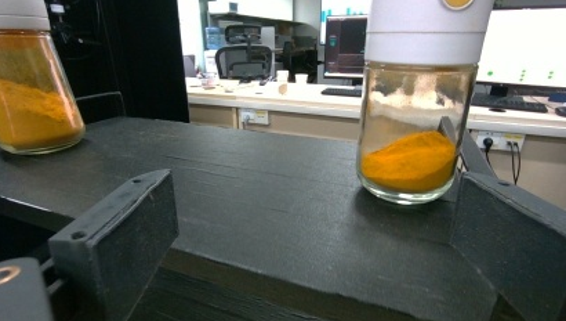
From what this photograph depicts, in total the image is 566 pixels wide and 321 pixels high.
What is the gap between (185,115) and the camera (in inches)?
59.16

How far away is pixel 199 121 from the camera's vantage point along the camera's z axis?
194.2 cm

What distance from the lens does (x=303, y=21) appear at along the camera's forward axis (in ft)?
16.997

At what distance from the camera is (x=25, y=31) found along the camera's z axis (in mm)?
239

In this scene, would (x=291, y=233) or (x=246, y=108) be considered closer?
(x=291, y=233)

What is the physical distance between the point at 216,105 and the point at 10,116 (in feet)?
5.400

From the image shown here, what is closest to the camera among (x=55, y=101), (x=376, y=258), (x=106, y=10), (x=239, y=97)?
(x=376, y=258)

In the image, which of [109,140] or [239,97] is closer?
[109,140]

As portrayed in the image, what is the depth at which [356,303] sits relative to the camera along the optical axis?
0.117 metres

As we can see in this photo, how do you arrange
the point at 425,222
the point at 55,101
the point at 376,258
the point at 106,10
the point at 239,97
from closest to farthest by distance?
the point at 376,258 → the point at 425,222 → the point at 55,101 → the point at 106,10 → the point at 239,97

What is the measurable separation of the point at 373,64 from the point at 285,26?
5445 mm

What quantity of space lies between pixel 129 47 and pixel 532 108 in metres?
1.909

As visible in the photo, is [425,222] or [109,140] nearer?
[425,222]

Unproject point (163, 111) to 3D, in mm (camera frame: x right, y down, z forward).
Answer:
(-599, -246, 1507)

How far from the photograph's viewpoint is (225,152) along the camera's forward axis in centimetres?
28.1

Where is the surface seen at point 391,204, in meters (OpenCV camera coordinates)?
(0.068, 0.027, 0.187)

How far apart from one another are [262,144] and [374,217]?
0.158 metres

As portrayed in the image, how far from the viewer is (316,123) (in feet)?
5.232

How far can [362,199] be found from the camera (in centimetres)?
19.3

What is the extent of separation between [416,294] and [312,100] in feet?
4.991

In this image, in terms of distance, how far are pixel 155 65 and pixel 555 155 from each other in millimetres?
1835

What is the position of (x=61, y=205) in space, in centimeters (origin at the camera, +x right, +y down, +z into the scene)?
(-13.7, 2.8, 18.5)

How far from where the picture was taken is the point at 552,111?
137.2 cm
